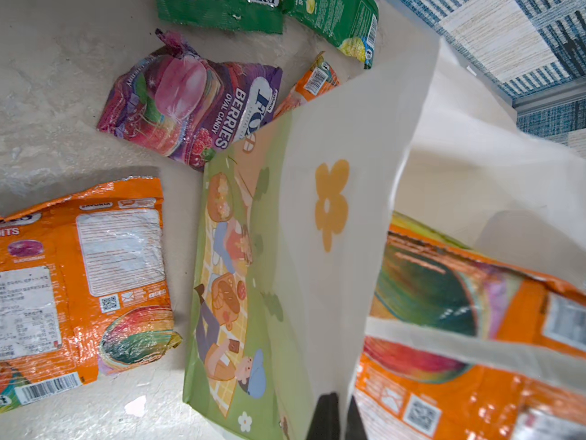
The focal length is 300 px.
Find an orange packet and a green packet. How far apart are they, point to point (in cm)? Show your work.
Orange packet: pixel (64, 267), depth ~ 22.4 cm
Green packet: pixel (225, 4), depth ~ 30.2 cm
Offset across the image ~ 25.8 cm
Depth offset = 30.2 - 22.4 = 7.8 cm
Distance = sqrt(offset across the image**2 + depth offset**2) = sqrt(25.8**2 + 7.8**2) = 27.0 cm
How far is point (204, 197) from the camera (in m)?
0.279
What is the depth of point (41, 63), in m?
0.241
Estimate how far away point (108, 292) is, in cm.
24.2
